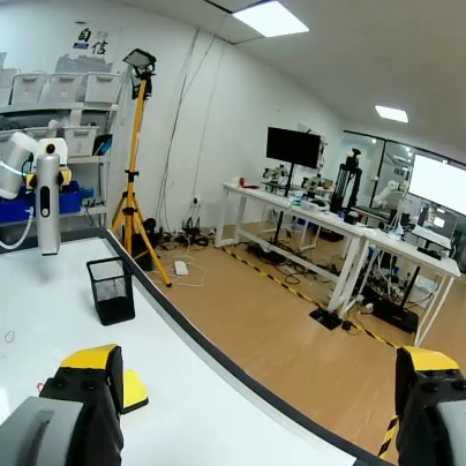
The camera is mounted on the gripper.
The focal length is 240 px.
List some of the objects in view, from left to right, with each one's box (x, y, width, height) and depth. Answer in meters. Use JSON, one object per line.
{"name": "white plastic bin", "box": [63, 127, 35, 29], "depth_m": 1.282}
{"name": "white plastic bin", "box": [85, 72, 36, 32], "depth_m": 1.186}
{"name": "black mesh pen holder", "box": [87, 257, 48, 68], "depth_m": 0.339}
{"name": "yellow tripod", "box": [112, 69, 60, 218], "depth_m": 1.698}
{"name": "black monitor", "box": [266, 127, 55, 41], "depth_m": 2.406}

